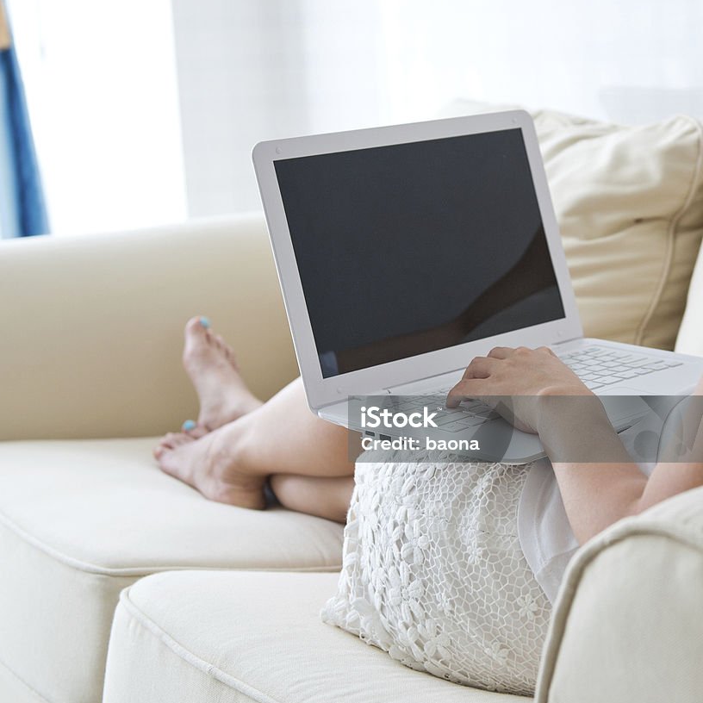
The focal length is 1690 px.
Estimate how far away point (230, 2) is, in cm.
344.2
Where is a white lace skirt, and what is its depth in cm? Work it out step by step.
Location: (443, 572)
Opposite edges: (381, 464), (513, 692)
Span in the image = sqrt((513 - 381)^2 + (692 - 464)^2) = 263 px
Real span: about 24.6 cm
Distance from the camera = focal length * real span / span in the image = 1690 * 24.6 / 263 = 158.1 cm
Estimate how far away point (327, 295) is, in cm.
173.0
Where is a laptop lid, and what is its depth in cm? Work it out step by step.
Location: (412, 248)
Opposite edges: (276, 264), (557, 233)
Span in the image = sqrt((557 - 276)^2 + (264 - 233)^2) = 283 px
Real span: about 29.8 cm
Distance from the camera = focal length * real span / span in the image = 1690 * 29.8 / 283 = 178.0 cm
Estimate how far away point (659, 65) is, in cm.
253.3
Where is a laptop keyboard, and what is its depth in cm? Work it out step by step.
Location: (580, 362)
Opposite edges: (402, 409), (680, 362)
Span in the image = sqrt((680 - 402)^2 + (409 - 362)^2) = 282 px
Real span: about 29.7 cm
Distance from the camera = focal length * real span / span in the image = 1690 * 29.7 / 282 = 178.0 cm
